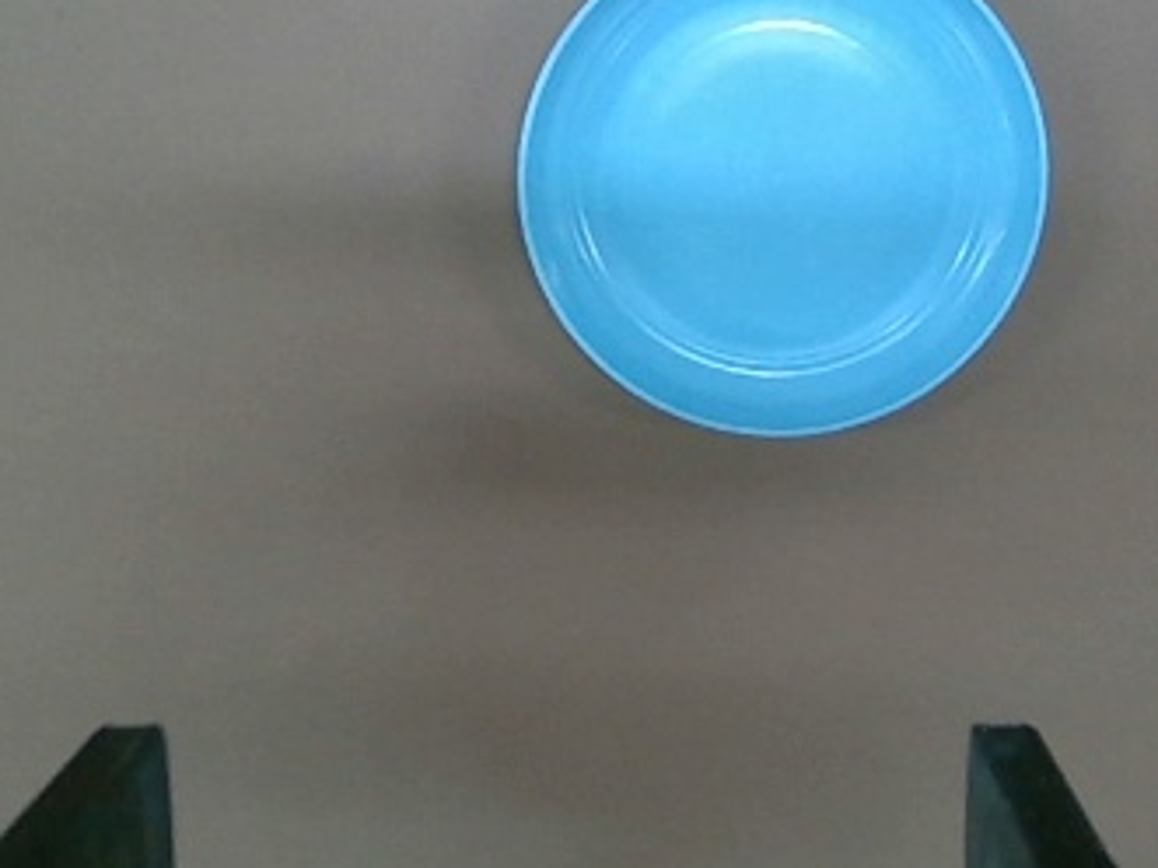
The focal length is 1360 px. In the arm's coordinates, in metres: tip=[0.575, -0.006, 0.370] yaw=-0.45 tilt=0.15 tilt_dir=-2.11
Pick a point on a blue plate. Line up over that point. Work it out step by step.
Blue plate: pixel (781, 173)
Spot straight below the gripper: (642, 179)
Error right in the image: about 0.054 m
Error up in the image: about 0.002 m
Image right, in the arm's axes = (cos(yaw), sin(yaw)) = (cos(-0.45), sin(-0.45)) = (0.900, -0.435)
Image up, in the arm's axes = (-sin(yaw), cos(yaw)) = (0.435, 0.900)
Move = error right * image right + error up * image up = 0.054 * (0.900, -0.435) + 0.002 * (0.435, 0.900) = (0.049, -0.022) m
New position = tip + move = (0.575, -0.006) + (0.049, -0.022) = (0.624, -0.028) m
Length of the move = sqrt(0.049^2 + (-0.022)^2) = 0.054 m
Already lined up (within 0.02 m)? 0.054 >= 0.02, so no
